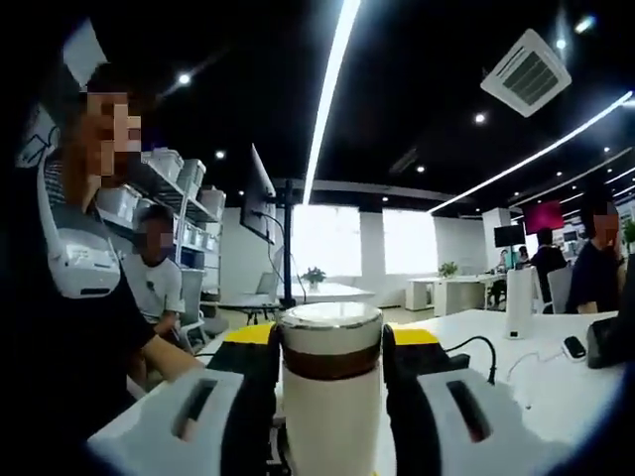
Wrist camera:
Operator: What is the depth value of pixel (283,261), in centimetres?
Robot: About 95.9 cm.
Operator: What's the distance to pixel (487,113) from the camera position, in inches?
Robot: About 75.8 in.
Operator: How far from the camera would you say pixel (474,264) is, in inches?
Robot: About 203.8 in.
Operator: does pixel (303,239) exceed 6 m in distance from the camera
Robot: No.
